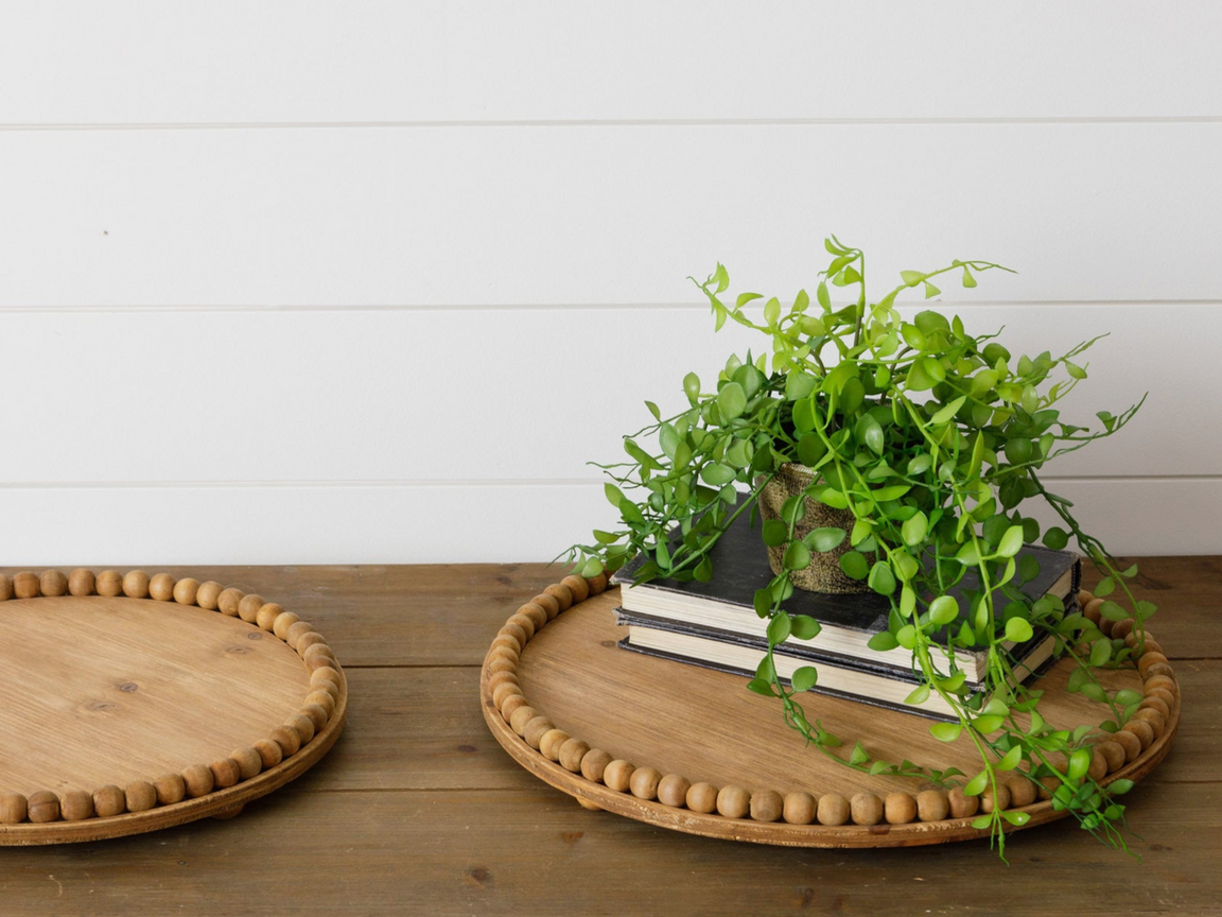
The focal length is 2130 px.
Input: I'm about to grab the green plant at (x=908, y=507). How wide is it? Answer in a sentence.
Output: It measures about 10.1 inches.
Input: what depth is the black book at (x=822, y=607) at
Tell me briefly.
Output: 45.6 inches.
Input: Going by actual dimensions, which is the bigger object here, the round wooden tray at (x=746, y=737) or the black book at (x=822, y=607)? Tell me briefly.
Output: The round wooden tray, at its longest.
